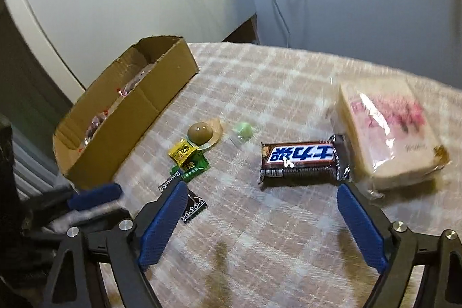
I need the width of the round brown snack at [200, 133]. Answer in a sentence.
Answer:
The real width of the round brown snack at [200, 133] is roughly 0.026 meters.
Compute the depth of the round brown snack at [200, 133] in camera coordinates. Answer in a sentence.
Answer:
The round brown snack at [200, 133] lies at roughly 0.216 meters from the camera.
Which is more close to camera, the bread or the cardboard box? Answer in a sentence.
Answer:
Between the bread and the cardboard box, the one more in the foreground is the bread.
